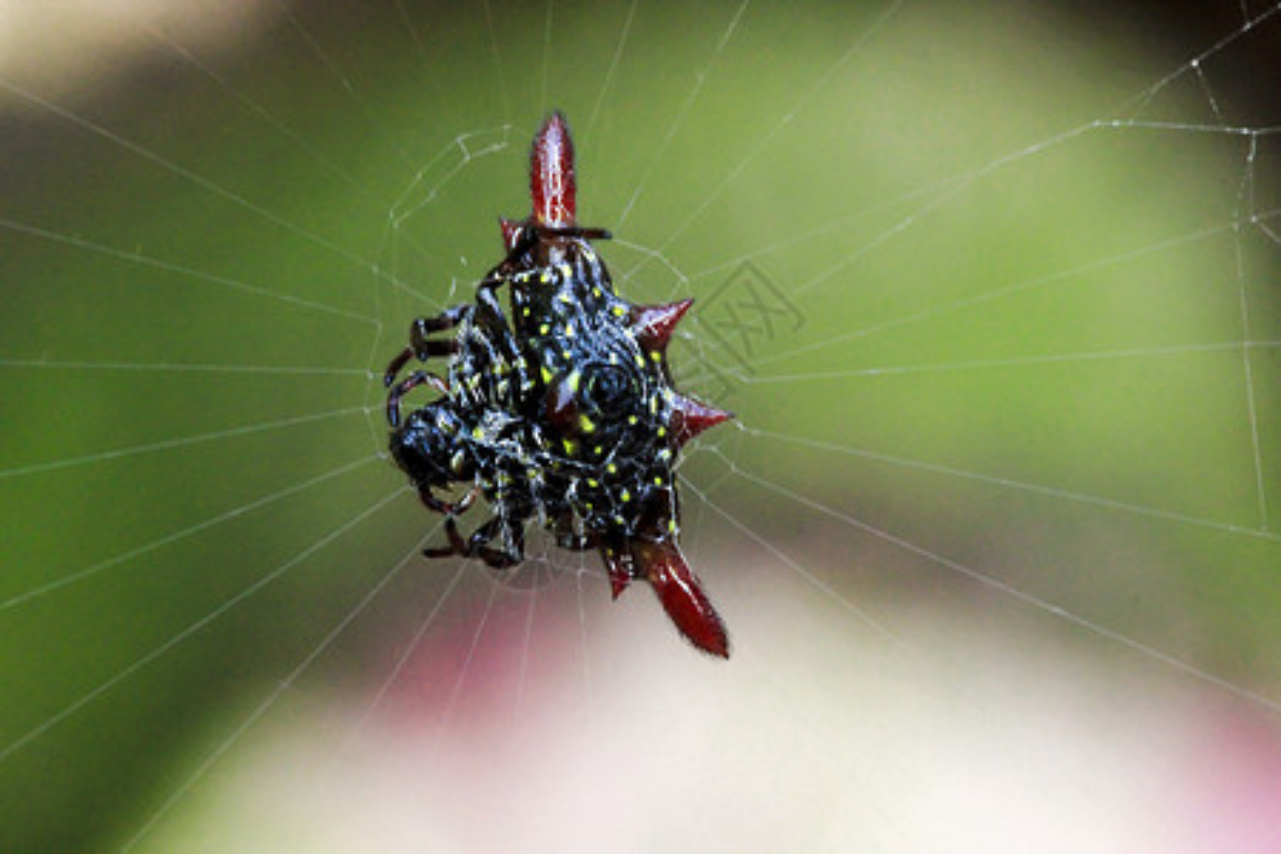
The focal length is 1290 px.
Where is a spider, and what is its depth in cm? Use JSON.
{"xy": [556, 408], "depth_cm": 3.0}
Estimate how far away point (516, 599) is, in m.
0.042
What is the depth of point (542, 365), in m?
0.030
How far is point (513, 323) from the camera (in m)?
0.030
